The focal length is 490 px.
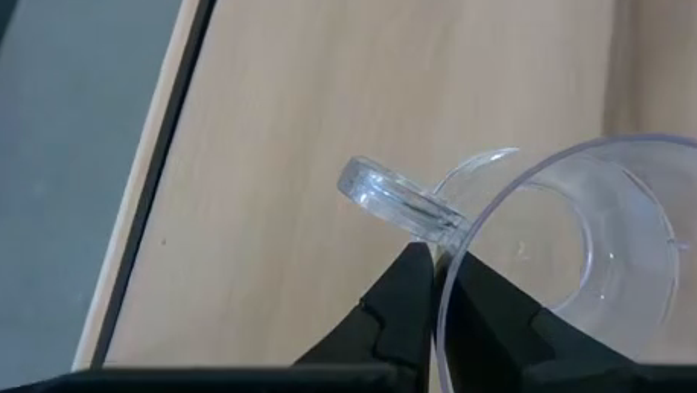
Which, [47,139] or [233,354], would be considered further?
[47,139]

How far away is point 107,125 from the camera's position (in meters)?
1.392

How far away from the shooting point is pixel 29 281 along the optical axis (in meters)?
1.331

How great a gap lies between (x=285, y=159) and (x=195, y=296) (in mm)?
85

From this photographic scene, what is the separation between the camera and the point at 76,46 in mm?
1495

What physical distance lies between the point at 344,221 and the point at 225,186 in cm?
6.9

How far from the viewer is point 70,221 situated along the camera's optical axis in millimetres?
1343

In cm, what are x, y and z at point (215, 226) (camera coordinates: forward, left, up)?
(27.2, 7.1, -1.6)

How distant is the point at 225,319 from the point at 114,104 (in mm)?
1324

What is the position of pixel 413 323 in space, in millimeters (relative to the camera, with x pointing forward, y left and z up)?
(69, -9, -18)

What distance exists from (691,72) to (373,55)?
0.614ft

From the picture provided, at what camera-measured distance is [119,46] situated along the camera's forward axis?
57.28 inches

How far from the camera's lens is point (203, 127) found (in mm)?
287

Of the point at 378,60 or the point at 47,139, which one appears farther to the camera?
the point at 47,139

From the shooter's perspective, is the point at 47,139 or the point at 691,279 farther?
the point at 47,139

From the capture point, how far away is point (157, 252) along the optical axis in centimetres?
27.5

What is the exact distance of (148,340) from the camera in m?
0.262
